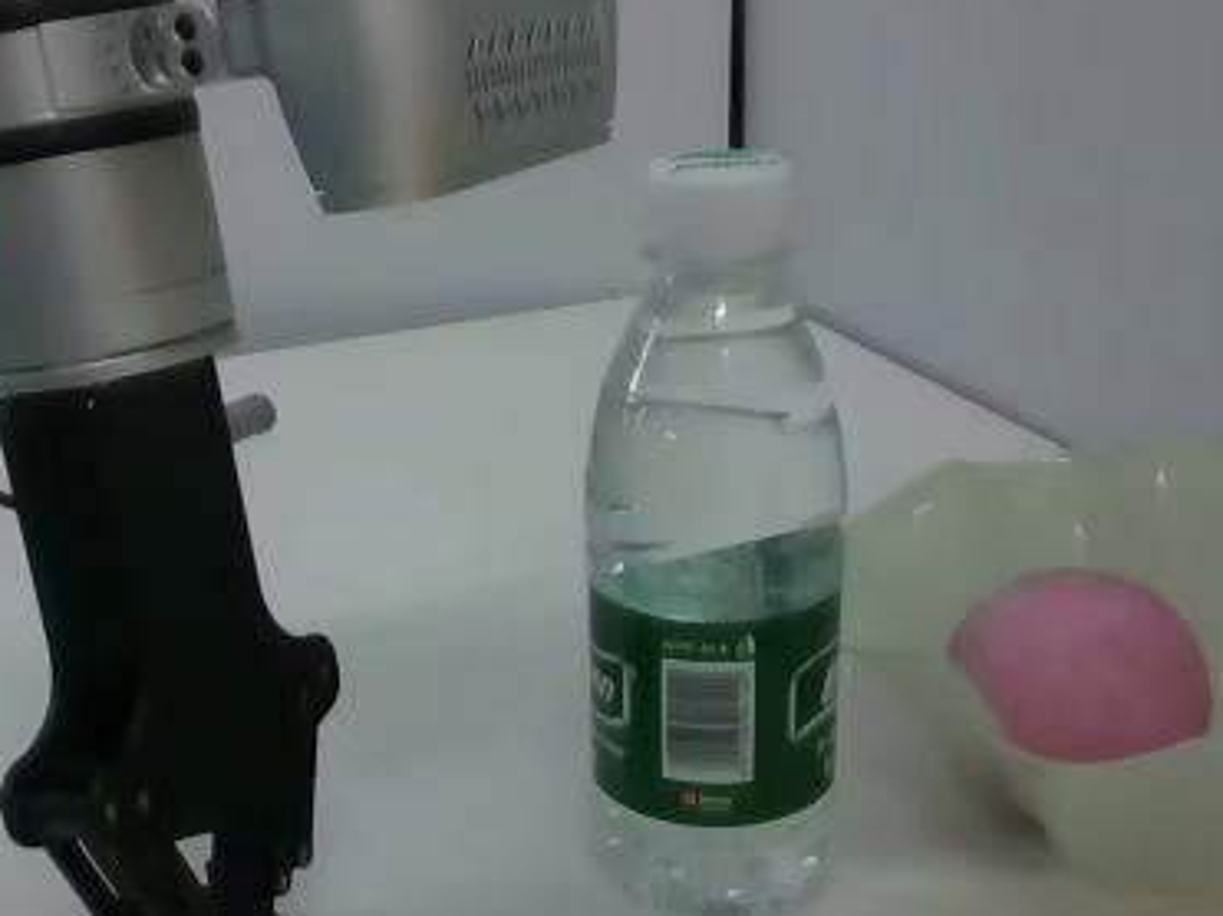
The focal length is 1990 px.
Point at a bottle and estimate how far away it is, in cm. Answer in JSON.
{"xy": [720, 476], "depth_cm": 43.8}
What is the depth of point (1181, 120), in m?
0.671
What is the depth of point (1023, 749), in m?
0.497
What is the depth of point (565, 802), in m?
0.546
